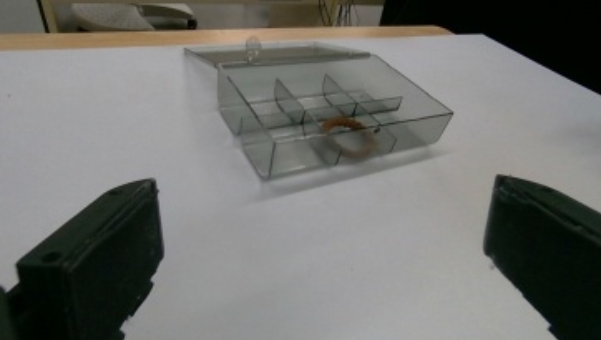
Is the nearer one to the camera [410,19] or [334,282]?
[334,282]

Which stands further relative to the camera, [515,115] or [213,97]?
[515,115]

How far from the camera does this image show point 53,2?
1.214 metres

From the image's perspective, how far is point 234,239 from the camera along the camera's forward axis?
9.26 inches

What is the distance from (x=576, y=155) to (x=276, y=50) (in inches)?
14.51

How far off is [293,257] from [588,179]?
0.328m

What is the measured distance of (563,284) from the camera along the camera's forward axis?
0.072 metres

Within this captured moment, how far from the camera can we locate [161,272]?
0.683ft

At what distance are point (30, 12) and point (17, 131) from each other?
4.101 feet

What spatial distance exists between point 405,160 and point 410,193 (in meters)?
0.046

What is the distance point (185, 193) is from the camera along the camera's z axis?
0.846ft

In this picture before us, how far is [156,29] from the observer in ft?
6.499

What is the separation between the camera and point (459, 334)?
21.4cm

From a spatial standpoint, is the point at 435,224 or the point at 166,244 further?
the point at 435,224

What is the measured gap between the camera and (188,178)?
10.62 inches

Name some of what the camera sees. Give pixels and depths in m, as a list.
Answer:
- box [332, 121]: 0.346 m

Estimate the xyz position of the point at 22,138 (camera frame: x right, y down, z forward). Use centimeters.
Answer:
(-21.6, -2.4, 26.9)

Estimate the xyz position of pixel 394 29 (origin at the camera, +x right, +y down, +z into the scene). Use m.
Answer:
(0.181, -0.274, 0.706)
